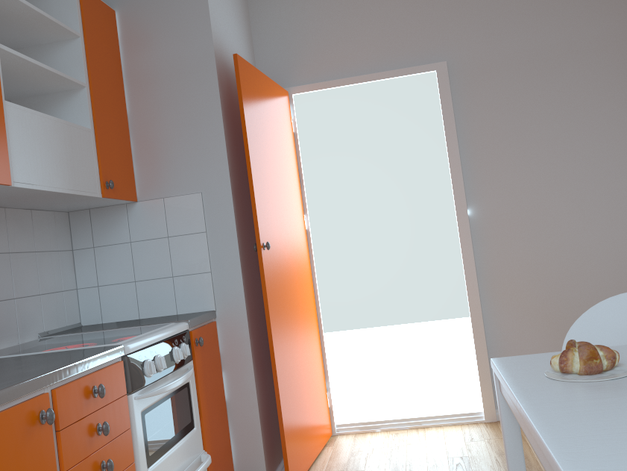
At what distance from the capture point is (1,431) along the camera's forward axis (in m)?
1.45

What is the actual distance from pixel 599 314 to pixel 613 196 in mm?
2156

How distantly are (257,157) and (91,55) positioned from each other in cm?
86

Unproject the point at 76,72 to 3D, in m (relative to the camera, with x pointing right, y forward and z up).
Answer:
(-1.00, 2.76, 0.69)

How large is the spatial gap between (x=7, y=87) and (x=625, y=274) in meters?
3.23

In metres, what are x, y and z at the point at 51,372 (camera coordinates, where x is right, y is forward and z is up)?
(-0.66, 1.67, -0.34)

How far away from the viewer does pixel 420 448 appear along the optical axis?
135 inches

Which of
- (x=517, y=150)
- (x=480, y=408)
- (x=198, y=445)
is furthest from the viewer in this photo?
(x=480, y=408)

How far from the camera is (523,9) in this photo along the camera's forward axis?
3741 millimetres

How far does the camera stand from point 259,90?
3.32 meters

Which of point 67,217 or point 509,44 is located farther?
point 509,44

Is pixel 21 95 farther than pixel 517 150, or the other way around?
pixel 517 150

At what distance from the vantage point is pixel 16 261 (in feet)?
8.89

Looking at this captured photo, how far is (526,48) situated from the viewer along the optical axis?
374cm

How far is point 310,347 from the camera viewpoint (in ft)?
11.9

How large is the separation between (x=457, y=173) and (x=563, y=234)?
67 cm

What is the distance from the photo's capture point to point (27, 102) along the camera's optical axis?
110 inches

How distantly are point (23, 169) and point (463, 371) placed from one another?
9.08 m

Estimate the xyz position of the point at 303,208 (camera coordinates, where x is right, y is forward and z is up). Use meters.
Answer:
(-0.06, 3.89, 0.16)

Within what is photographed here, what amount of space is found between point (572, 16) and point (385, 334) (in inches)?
487

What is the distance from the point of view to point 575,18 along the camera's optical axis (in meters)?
3.70

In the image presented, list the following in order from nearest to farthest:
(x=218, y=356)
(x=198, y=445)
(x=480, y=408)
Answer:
(x=198, y=445), (x=218, y=356), (x=480, y=408)
